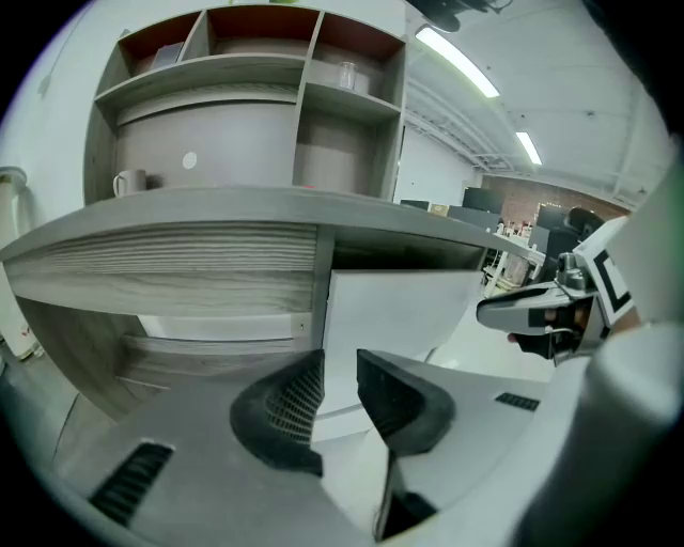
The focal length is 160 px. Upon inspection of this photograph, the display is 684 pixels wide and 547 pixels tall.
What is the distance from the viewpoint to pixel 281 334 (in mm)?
124

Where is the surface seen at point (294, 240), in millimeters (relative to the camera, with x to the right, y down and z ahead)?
(-27, -19, 91)

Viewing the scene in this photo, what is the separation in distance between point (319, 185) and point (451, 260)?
0.409m

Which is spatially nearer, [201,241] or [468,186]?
[201,241]

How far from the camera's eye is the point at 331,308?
116mm

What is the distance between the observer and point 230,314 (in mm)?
101

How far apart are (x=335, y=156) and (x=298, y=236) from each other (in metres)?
0.455

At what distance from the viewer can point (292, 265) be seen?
3.89 inches

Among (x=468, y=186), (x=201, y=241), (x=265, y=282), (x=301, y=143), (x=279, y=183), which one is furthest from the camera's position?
(x=468, y=186)

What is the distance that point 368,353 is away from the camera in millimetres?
99

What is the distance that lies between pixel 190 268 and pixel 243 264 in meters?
0.035

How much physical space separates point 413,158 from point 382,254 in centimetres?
397.7

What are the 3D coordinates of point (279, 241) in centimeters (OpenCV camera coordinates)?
(-3.5, -1.8, 8.9)

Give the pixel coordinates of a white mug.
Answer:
(127, 182)

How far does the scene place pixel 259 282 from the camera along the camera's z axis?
97 mm

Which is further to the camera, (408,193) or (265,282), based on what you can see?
(408,193)

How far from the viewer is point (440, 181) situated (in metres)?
3.254

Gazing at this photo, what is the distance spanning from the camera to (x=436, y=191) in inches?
131.82
